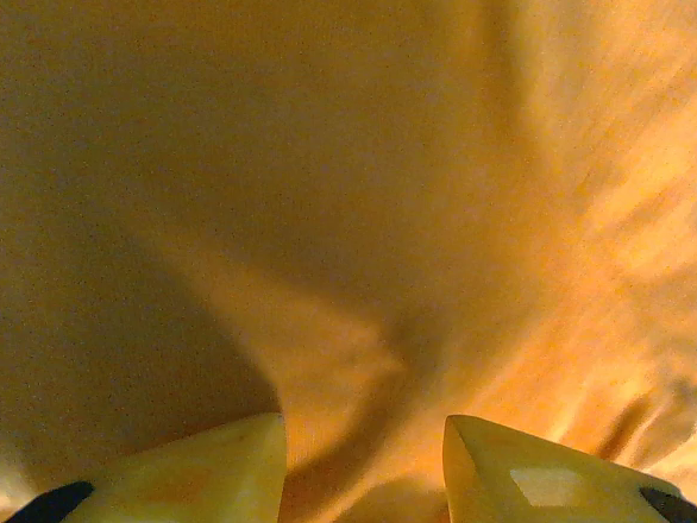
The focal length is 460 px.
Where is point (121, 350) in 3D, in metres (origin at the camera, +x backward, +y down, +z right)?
(-0.079, 0.015, -0.038)

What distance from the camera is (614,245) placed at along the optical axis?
104mm

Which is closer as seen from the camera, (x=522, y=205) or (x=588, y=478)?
(x=588, y=478)

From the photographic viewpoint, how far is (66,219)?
0.067 meters

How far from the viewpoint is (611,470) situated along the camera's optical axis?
0.067 m

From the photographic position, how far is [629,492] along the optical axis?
0.061 m

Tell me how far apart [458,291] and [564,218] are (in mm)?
27

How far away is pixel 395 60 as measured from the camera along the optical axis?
71 mm

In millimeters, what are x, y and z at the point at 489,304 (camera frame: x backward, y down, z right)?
(-101, 10, 31)

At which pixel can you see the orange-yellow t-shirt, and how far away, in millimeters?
(359,162), 79 millimeters

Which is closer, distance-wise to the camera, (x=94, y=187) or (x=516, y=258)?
(x=94, y=187)

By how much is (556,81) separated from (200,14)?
0.192 feet

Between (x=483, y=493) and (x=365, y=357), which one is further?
(x=365, y=357)

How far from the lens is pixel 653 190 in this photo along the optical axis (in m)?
0.099

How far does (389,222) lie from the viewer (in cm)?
8.6

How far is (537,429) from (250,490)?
0.295 ft

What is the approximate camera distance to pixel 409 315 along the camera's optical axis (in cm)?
9.6
